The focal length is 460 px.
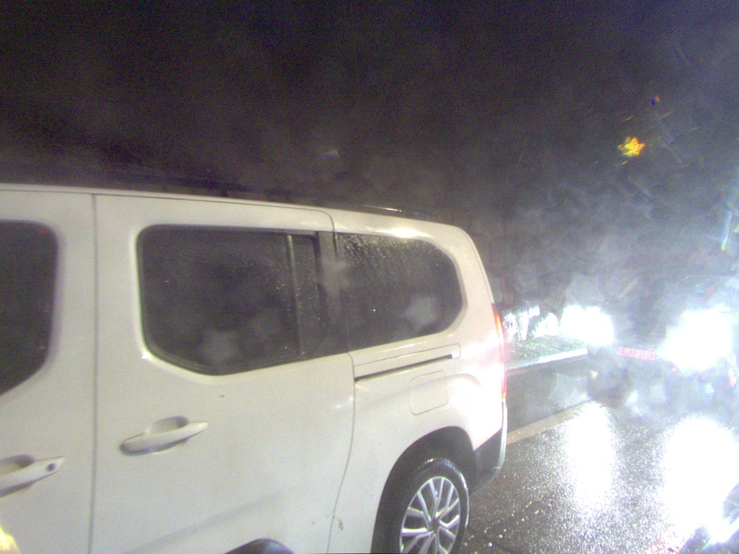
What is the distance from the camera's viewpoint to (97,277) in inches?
51.6

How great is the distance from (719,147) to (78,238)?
33029 mm

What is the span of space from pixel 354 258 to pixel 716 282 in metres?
7.86

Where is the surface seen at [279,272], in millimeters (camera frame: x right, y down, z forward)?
(-344, -19, 1746)

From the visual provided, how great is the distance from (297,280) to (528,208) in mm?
16996

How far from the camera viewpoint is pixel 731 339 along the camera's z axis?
5934 mm

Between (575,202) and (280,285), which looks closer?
(280,285)

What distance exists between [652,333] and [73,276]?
6.81 metres

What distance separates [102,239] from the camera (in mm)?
1401

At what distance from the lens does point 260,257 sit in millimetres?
1745

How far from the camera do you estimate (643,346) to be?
618cm

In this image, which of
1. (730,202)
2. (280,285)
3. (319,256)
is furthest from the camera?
(730,202)

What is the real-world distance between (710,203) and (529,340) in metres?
26.8

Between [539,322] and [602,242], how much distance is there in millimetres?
4051

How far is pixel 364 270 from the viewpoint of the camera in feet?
6.66

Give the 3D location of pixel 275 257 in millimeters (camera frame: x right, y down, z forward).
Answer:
(-365, -73, 1768)

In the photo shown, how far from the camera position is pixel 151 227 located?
4.57 feet

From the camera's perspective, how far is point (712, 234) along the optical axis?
2846cm

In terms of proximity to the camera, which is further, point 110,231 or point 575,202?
point 575,202

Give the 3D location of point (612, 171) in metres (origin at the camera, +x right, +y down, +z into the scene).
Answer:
(11.33, -4.75, 21.42)

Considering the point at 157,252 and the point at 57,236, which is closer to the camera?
the point at 57,236

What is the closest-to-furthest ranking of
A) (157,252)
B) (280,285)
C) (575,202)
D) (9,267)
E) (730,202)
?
(9,267)
(157,252)
(280,285)
(575,202)
(730,202)

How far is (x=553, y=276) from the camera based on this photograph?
1041 cm
